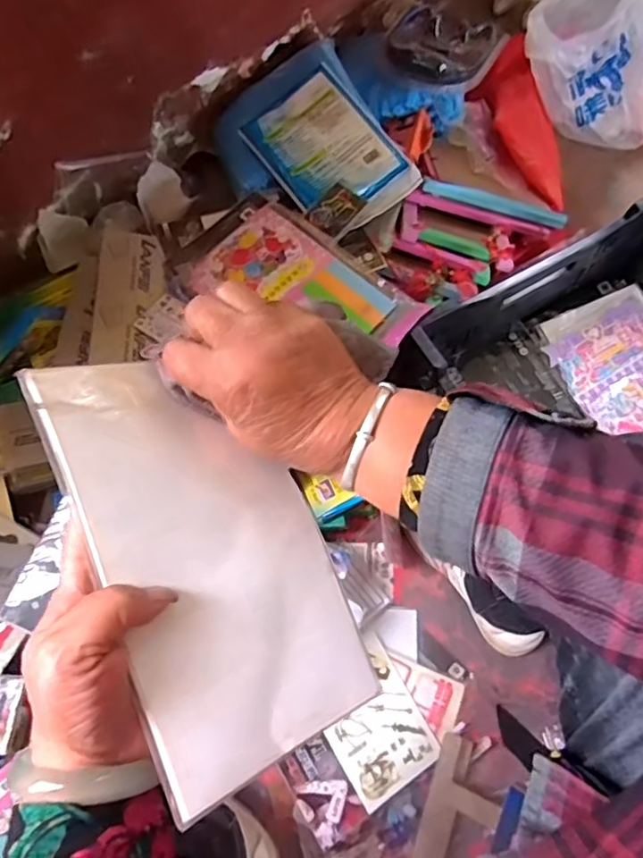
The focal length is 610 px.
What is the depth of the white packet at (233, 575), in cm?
32.2
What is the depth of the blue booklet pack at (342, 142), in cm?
79.6
